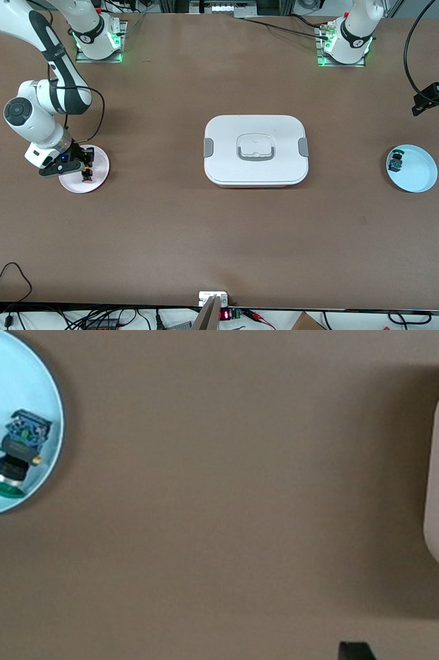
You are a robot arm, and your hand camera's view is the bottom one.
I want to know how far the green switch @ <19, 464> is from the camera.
Approximately 55.9 cm.
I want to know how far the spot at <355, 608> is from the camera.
Approximately 63.8 cm.
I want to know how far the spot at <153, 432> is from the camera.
Approximately 58.3 cm.
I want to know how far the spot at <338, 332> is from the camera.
Approximately 56.7 cm.
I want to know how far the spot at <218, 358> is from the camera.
Approximately 56.8 cm.
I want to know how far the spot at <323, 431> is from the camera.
Approximately 59.1 cm.
